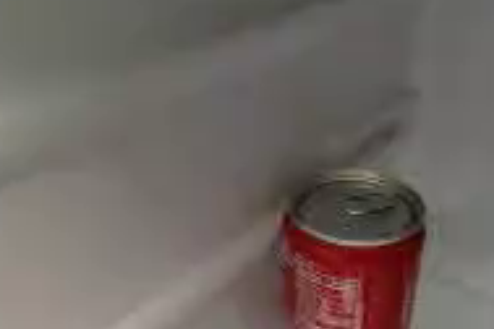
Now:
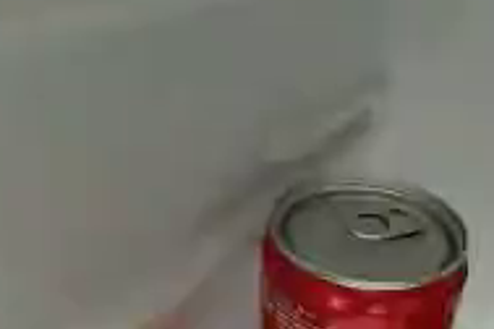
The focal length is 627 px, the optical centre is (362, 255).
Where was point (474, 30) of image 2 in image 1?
[481, 55]
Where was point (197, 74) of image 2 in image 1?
[276, 99]
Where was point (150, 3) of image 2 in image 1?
[249, 59]
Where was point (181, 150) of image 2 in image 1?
[265, 148]
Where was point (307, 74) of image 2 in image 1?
[350, 94]
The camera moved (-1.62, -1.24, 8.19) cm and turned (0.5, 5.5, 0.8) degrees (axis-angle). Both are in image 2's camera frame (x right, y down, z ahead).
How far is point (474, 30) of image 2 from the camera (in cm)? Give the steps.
Match in image 1: (481, 55)
Lens distortion: small
Corrected for the turn = (481, 55) rotated by (-0.5, -5.5, -0.8) degrees = (417, 62)
Disparity in x = 417 - 474 = -57 px
Pixels from centre = 417 - 362 = 55 px
Depth = (focal length * move right - pixels from centre * move ahead) / disparity = (627 * (-1.62) - 55 * 8.19) / (-57) = (-1015.74 - 450.45) / (-57) = -1466.19 / (-57) = 25.7 cm
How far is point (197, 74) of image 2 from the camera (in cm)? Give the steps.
Match in image 1: (276, 99)
Lens distortion: small
Corrected for the turn = (276, 99) rotated by (-0.5, -5.5, -0.8) degrees = (212, 104)
Disparity in y = 104 - 74 = 30 px
Pixels from centre = 104 - 255 = -151 px
Depth = (focal length * move down - pixels from centre * move ahead) / disparity = (627 * (-1.24) - (-151) * 8.19) / 30 = (-777.48 - (-1236.69)) / 30 = 459.21 / 30 = 15.3 cm
